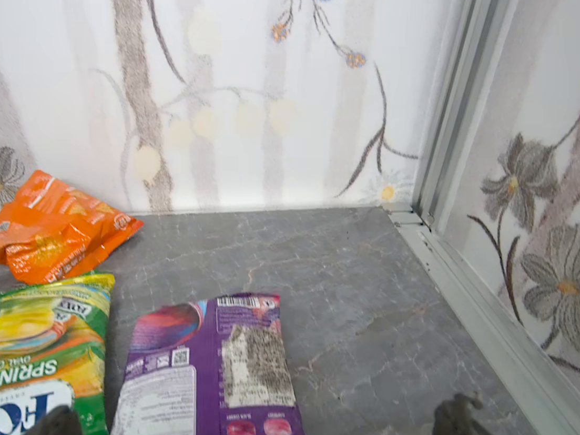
**Question:** If the photo were a map with north at the top, would the green packet near <20, 358> be north of the orange packet near <55, 231>?
**Answer:** no

**Question:** If the orange packet near <55, 231> slid sideways at a constant speed, which way, right or left, would get it out of the photo later?
**Answer:** right

